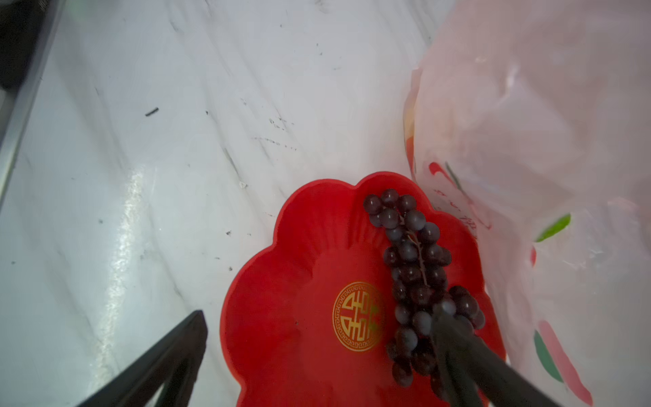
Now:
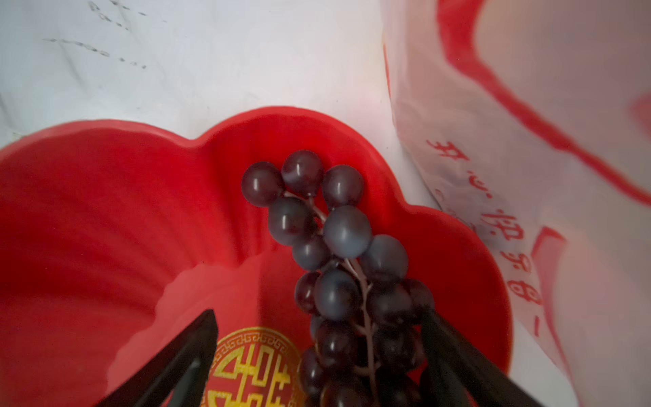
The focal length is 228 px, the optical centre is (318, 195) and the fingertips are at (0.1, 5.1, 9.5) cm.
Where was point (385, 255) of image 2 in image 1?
[432, 229]
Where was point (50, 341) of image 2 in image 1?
[279, 282]
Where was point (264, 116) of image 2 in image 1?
[377, 175]
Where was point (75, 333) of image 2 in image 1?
[286, 280]
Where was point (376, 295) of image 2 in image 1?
[427, 247]
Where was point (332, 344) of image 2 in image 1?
[410, 272]
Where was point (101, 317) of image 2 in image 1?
[295, 273]
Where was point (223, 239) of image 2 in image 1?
[344, 234]
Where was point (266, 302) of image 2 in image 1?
[361, 268]
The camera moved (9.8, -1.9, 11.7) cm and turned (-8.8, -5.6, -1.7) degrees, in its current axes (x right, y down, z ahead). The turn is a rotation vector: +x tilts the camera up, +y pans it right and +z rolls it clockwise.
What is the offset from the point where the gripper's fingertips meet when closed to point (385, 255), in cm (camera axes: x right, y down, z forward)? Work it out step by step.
Same point in image 1: (432, 229)
Lens distortion: small
Corrected for the turn = (432, 229) rotated by (8.8, 5.6, 1.7) degrees = (459, 198)
Parallax in x = 459 - 385 = 74 px
Pixels from centre = 459 - 318 = 141 px
Depth = (focal length × move right - pixels from centre × move ahead) / parallax = (228 × 9.8 - 141 × 11.7) / 74 = (2234.4 - 1649.7) / 74 = 584.7 / 74 = 7.9 cm
Right of the camera ≈ 2.3 cm
Down from the camera ≈ 1.9 cm
Offset = (right, down, depth) - fingertips = (2.3, 1.9, 7.9) - (0.1, 5.1, 9.5) = (2.2, -3.2, -1.6) cm
If I closed now, would that point be between the fingertips? no
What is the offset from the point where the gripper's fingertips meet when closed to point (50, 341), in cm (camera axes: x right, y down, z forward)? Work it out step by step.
Same point in image 1: (279, 282)
Lens distortion: small
Corrected for the turn = (279, 282) rotated by (8.8, 5.6, 1.7) degrees = (301, 242)
Parallax in x = 301 - 50 = 251 px
Pixels from centre = 301 - 318 = -17 px
Depth = (focal length × move right - pixels from centre × move ahead) / parallax = (228 × 9.8 - (-17) × 11.7) / 251 = (2234.4 - (-198.9)) / 251 = 2433.3 / 251 = 9.7 cm
Right of the camera ≈ -11.4 cm
Down from the camera ≈ 5.8 cm
Offset = (right, down, depth) - fingertips = (-11.4, 5.8, 9.7) - (0.1, 5.1, 9.5) = (-11.5, 0.7, 0.2) cm
If I closed now, would that point be between the fingertips? no
